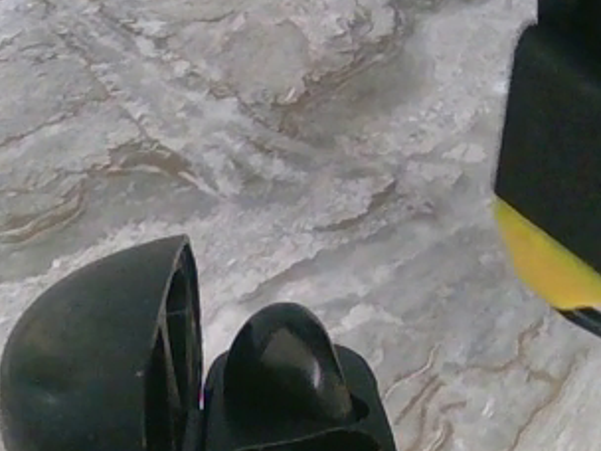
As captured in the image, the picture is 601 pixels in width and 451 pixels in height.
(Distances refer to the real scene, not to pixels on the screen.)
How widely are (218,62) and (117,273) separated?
0.270 meters

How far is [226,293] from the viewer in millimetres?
251

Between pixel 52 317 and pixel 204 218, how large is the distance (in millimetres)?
201

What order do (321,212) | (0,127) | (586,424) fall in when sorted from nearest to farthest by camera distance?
(586,424) → (321,212) → (0,127)

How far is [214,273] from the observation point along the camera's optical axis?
0.842 feet

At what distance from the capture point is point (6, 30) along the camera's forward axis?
34.8cm

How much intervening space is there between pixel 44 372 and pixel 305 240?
203 mm

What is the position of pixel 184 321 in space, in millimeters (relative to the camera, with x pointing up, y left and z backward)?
(-11, 13, -85)

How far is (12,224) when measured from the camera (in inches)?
10.53

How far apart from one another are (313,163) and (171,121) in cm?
6.0

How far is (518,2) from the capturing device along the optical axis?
385 mm

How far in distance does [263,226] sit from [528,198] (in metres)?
0.134

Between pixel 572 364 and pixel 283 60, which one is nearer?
pixel 572 364

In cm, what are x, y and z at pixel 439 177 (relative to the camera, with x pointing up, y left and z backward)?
(1.8, -5.2, -29.6)

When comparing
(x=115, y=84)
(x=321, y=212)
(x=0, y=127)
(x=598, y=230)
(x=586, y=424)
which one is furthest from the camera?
(x=115, y=84)

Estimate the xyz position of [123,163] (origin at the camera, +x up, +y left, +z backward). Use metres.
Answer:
(0.023, 0.067, -0.292)

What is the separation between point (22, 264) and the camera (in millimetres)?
255

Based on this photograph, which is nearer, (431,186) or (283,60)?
(431,186)

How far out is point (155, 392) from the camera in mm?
70

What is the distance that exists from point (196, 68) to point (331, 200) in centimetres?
9.6

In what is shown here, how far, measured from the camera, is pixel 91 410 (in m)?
0.066

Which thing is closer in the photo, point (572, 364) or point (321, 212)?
point (572, 364)

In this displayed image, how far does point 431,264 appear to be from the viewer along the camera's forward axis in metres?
0.266
